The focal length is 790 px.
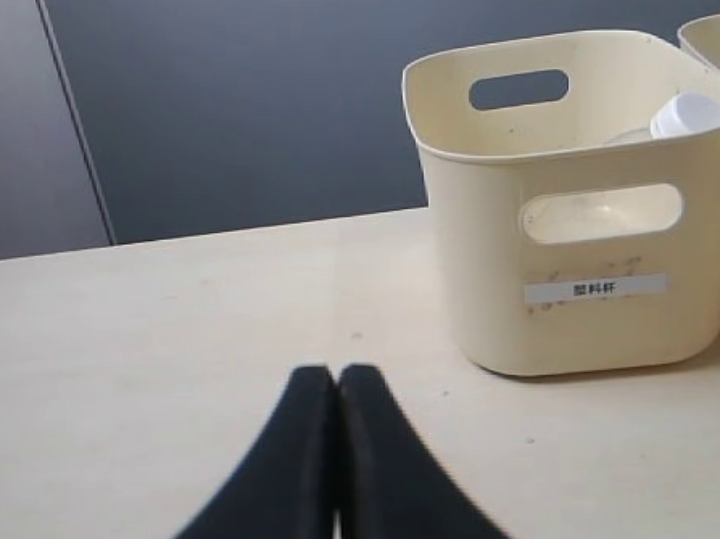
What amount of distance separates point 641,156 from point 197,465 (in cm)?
29.5

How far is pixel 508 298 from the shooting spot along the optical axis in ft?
1.522

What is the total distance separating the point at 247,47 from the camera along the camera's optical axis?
993mm

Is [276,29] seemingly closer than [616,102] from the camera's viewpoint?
No

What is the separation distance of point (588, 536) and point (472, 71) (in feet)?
1.215

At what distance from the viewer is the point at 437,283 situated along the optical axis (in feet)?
1.988

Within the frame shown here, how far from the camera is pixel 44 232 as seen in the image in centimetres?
109.6

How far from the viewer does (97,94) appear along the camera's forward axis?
3.349ft

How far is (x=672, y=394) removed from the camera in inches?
18.38

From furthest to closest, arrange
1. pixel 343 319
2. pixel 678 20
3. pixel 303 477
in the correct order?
pixel 678 20
pixel 343 319
pixel 303 477

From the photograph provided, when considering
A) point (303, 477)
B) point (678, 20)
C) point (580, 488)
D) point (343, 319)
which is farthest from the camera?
point (678, 20)

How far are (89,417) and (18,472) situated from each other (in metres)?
0.054

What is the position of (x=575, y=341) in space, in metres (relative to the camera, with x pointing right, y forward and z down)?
(0.126, 0.475, 0.042)

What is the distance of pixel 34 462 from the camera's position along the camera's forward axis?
47.7cm

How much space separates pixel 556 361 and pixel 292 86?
64.1 centimetres

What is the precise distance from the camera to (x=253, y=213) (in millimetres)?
1092

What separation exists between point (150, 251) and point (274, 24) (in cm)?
40.0

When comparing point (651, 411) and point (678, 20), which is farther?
point (678, 20)

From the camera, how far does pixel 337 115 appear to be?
1.030m

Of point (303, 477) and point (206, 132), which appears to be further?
point (206, 132)

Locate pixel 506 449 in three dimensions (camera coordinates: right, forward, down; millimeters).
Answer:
(78, 440, 96)

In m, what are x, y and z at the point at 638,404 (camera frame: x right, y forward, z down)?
(0.156, 0.463, 0.075)

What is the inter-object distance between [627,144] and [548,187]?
0.044 meters
